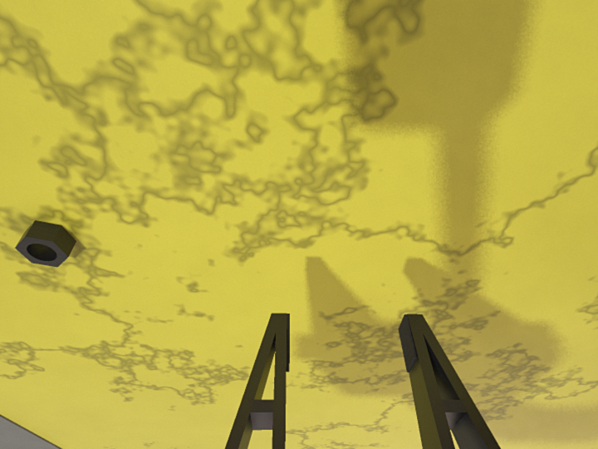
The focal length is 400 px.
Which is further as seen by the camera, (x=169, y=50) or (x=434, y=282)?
(x=434, y=282)

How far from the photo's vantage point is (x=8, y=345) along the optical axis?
221mm

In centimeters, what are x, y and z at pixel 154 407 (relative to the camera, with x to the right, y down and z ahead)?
(-10.5, 13.2, 29.1)

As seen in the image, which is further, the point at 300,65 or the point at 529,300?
the point at 529,300

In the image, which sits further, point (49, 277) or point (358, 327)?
point (358, 327)

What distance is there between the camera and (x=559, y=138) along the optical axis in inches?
5.01

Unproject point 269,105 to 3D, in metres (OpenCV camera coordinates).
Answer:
(-0.009, -0.035, 0.118)

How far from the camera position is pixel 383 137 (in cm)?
12.6

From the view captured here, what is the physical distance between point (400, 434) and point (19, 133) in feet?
1.133

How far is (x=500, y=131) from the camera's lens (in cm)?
12.5

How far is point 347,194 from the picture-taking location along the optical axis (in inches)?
5.65

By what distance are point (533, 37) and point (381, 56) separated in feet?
0.129

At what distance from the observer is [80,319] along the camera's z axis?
7.98 inches

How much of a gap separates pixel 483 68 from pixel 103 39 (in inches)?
4.00

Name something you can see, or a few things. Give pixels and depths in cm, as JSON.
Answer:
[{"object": "nut", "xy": [49, 238], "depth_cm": 14.8}]

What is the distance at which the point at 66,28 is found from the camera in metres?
0.102

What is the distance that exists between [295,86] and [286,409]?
0.253 m

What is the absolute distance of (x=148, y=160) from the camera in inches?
5.18
